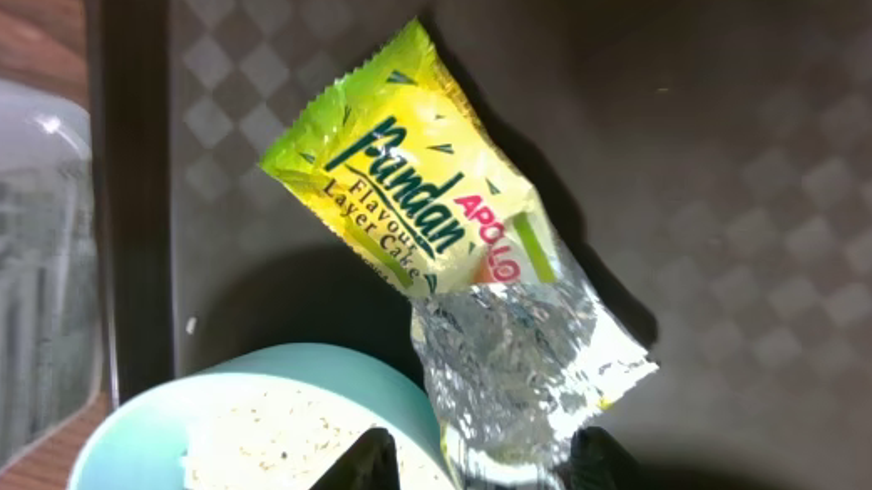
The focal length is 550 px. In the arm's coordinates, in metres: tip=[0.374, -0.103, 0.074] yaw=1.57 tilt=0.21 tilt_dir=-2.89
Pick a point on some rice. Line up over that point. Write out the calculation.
Rice: at (273, 437)
Going straight down, the gripper lands at: (491, 339)
Gap right in the picture: about -0.072 m
Gap up in the picture: about -0.044 m
Picture right, in the arm's axes = (cos(yaw), sin(yaw)) = (cos(1.57), sin(1.57)) = (0.001, 1.000)
Picture up, in the arm's axes = (-sin(yaw), cos(yaw)) = (-1.000, 0.001)
Move = gap right * picture right + gap up * picture up = -0.072 * (0.001, 1.000) + (-0.044) * (-1.000, 0.001) = (0.044, -0.072) m
Goal = tip + move = (0.374, -0.103) + (0.044, -0.072) = (0.418, -0.175) m
Distance to move = sqrt(0.044^2 + (-0.072)^2) = 0.084 m
Lined up before the move (within 0.02 m)? 0.084 >= 0.02, so no
